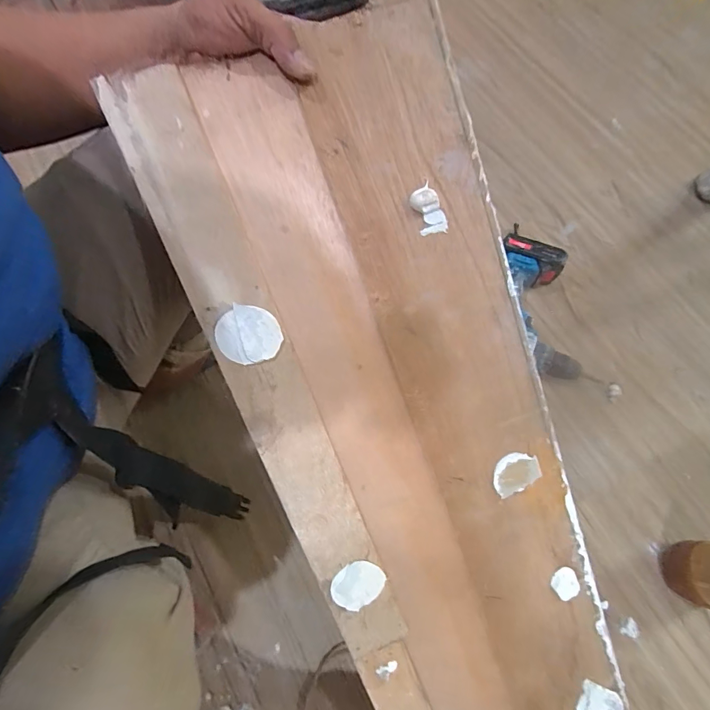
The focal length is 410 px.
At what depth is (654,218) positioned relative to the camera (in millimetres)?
773

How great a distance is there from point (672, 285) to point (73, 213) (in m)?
0.867

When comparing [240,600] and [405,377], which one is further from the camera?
[240,600]

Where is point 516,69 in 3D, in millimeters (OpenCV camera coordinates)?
(360, -624, 926)

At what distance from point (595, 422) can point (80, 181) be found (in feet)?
2.275

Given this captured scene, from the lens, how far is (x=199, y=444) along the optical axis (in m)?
0.658

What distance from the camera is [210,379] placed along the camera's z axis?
27.69 inches

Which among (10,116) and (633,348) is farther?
(633,348)

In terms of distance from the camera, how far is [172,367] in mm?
557

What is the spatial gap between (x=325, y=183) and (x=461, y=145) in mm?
124

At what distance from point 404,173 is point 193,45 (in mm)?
182

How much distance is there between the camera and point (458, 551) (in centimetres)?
39.8

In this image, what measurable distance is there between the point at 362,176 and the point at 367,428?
22.0cm

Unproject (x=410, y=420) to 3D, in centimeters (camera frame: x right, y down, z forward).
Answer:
(5.4, 6.4, 38.4)

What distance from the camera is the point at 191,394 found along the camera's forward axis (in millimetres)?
689

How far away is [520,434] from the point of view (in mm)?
396

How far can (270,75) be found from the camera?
1.115ft

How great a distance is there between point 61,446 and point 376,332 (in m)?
0.266

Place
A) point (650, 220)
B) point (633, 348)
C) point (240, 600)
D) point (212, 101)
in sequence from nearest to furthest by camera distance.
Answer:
point (212, 101)
point (240, 600)
point (633, 348)
point (650, 220)

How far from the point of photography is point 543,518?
0.409m

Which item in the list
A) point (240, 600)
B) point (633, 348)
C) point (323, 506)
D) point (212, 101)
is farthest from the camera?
point (633, 348)

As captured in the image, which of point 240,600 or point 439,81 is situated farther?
point 240,600

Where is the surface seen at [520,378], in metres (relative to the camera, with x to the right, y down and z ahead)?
(0.162, 0.024, 0.390)
